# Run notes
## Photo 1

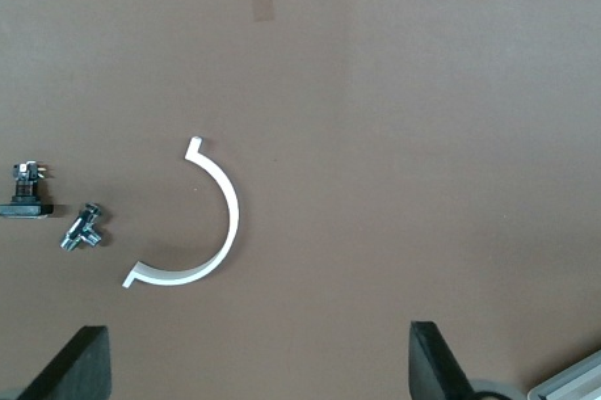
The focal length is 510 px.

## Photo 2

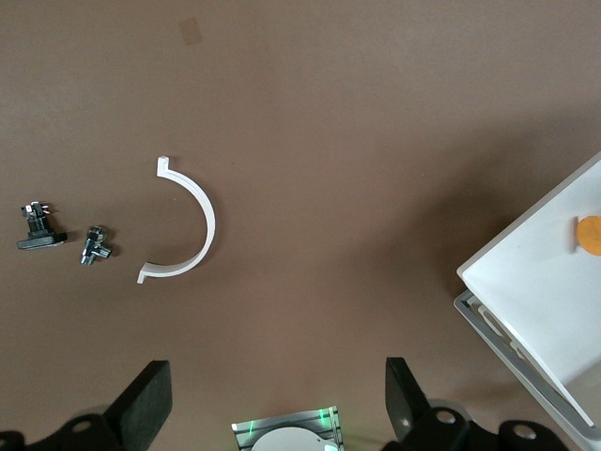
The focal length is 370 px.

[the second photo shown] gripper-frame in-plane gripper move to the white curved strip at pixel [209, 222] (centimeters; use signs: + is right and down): (-12.6, -3.9)
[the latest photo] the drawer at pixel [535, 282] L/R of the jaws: right
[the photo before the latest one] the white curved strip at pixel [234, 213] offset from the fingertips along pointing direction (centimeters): 42.0
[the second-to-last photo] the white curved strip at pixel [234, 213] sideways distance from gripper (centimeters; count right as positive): -6.0
